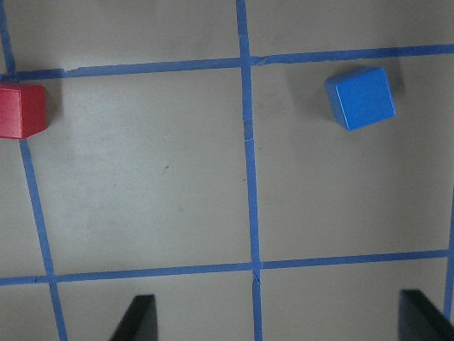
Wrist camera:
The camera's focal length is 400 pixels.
Input: Looking at the wrist camera feed, what's the up/down separation between the red block and the gripper's pointing line?
Output: up: 8.2 cm
Input: The red block is on the left or the right of the end effector?
Output: left
Input: find the forward offset of the red block from the fingertips along the gripper's axis
Output: approximately 22.8 cm
